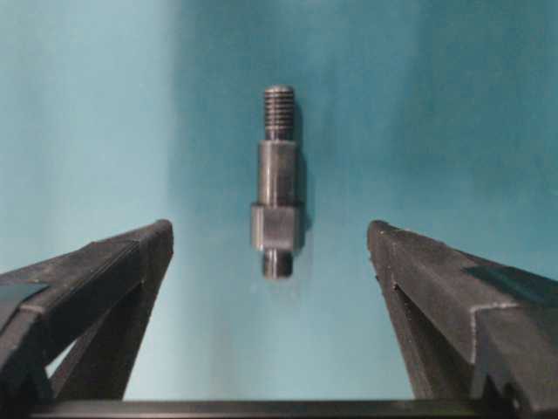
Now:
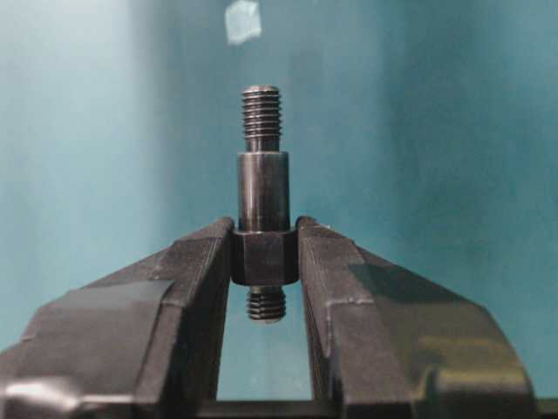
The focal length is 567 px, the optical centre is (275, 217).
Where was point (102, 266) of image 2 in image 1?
[113, 186]
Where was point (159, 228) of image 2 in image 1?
[173, 155]
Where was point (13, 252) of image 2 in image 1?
[22, 163]
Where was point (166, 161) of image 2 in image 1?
[183, 88]
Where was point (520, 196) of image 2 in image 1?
[524, 163]
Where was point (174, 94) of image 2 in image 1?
[197, 15]
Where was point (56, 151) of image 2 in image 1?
[66, 62]
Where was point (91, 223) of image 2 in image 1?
[103, 143]
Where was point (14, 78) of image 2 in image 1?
out of view
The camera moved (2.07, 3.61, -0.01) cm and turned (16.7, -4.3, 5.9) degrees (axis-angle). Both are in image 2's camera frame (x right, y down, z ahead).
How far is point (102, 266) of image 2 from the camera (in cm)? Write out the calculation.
In image 1: (113, 186)
Lens distortion: small
Corrected for the turn = (113, 186) rotated by (-16.7, 4.3, -5.9) degrees = (160, 368)
Disparity in y = 368 - 266 = 102 px
Pixels from centre = 368 - 217 = 151 px
Depth = (focal length × move down - pixels from centre × move ahead) / disparity = (567 × 3.61 - 151 × (-0.01)) / 102 = (2046.87 - (-1.51)) / 102 = 2048.38 / 102 = 20.1 cm
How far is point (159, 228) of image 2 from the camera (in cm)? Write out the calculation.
In image 1: (173, 155)
Lens distortion: small
Corrected for the turn = (173, 155) rotated by (-16.7, 4.3, -5.9) degrees = (218, 330)
Disparity in y = 330 - 228 = 102 px
Pixels from centre = 330 - 217 = 113 px
Depth = (focal length × move down - pixels from centre × move ahead) / disparity = (567 × 3.61 - 113 × (-0.01)) / 102 = (2046.87 - (-1.13)) / 102 = 2048 / 102 = 20.1 cm
